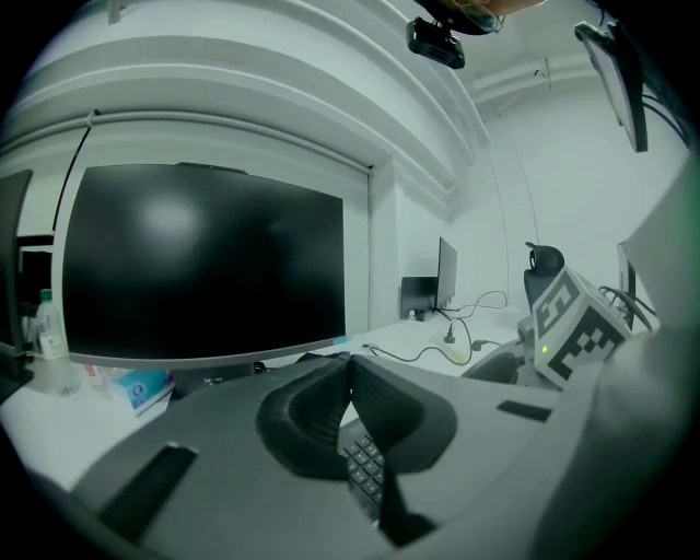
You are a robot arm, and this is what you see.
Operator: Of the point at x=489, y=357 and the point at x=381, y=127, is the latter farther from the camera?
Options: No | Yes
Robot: Yes
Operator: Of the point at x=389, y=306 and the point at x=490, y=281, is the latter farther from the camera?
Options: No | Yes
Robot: Yes
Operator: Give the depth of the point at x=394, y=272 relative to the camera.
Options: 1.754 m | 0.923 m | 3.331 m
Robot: 0.923 m
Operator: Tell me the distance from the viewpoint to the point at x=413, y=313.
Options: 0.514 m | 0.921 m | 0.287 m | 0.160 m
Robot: 0.921 m
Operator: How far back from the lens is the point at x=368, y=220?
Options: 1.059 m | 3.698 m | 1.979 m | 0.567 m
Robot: 1.059 m
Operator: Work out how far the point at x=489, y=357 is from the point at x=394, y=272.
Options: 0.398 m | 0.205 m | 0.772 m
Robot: 0.772 m
